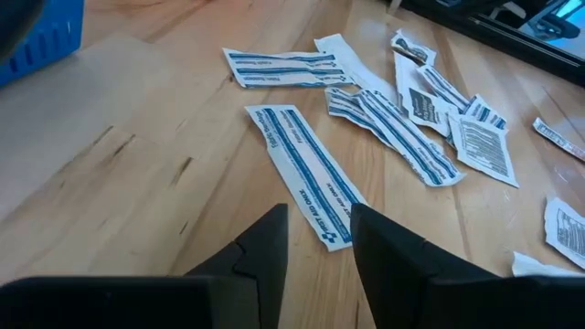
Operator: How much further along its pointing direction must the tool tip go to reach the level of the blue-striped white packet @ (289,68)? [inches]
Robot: 4.7 inches.
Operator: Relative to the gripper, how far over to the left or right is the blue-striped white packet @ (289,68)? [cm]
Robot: 1.4 centimetres left.
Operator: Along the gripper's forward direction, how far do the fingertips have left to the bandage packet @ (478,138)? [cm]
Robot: 11.2 centimetres.
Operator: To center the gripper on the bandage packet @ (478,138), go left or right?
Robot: Right.
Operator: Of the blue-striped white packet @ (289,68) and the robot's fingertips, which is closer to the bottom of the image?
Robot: The robot's fingertips.
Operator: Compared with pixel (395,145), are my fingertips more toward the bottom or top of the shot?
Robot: Bottom.
